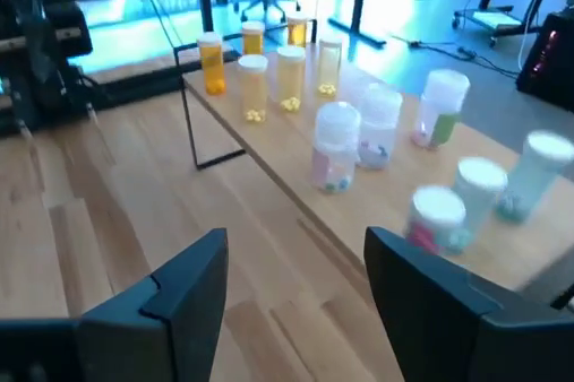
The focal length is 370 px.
How far past the fingertips, in the pointing direction, is the white cap at pixel (437, 202) (cm)?
Estimated 8.9 cm.
how to center the jaws on the white-capped yellow bottle at pixel (251, 63)? left or right, up or down, how much
Measure in cm.
You'd go 2.5 cm to the left and 3.7 cm up.
how far forward along the gripper's pointing direction is the white-capped yellow bottle at pixel (251, 63) relative to the finger tips
Measure in cm.
24.6 cm in the pointing direction.
How far is the white cap at pixel (437, 202) laterally from where the fingertips are (cm)?
8.3 cm to the right to line up with the white cap at pixel (437, 202).
